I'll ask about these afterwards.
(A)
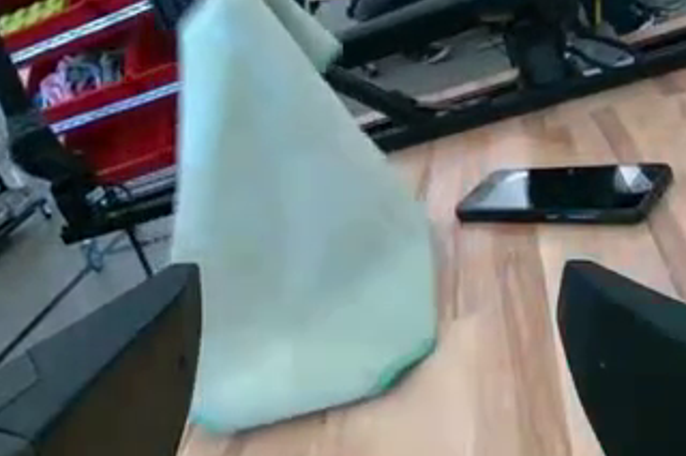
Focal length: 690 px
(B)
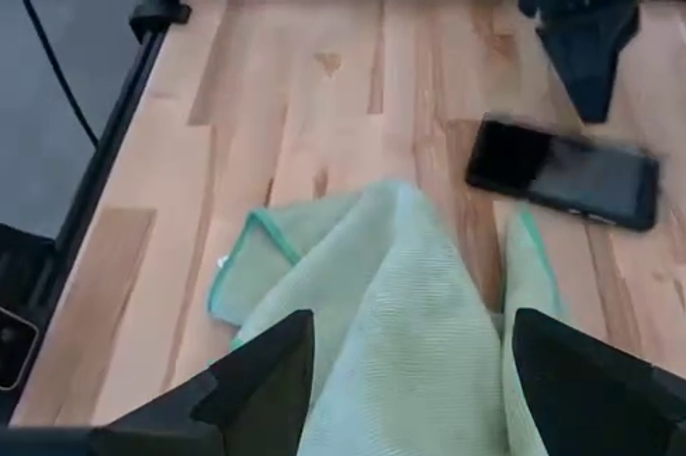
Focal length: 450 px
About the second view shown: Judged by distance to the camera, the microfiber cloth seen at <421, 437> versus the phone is closer.
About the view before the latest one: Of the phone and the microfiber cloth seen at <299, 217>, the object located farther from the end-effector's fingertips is the phone.
